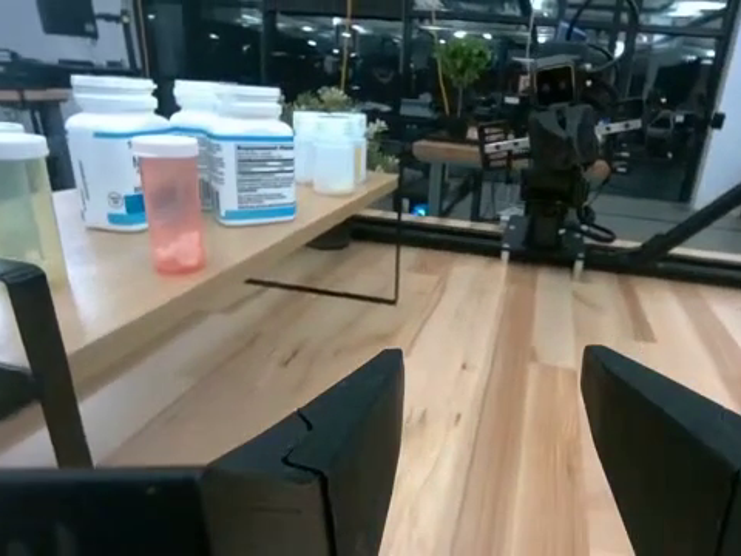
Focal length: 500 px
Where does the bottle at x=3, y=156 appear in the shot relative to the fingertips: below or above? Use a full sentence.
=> In the shot, the bottle at x=3, y=156 is above the fingertips.
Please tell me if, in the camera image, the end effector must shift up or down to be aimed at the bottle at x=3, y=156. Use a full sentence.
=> To point right at the bottle at x=3, y=156, the image-frame shift for the gripper is up.
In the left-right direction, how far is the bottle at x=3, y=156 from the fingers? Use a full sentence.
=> Taken left-right from the claw, the bottle at x=3, y=156 is located 7.1 inches left.
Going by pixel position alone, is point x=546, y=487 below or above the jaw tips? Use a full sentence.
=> In the picture, point x=546, y=487 is below the jaw tips.
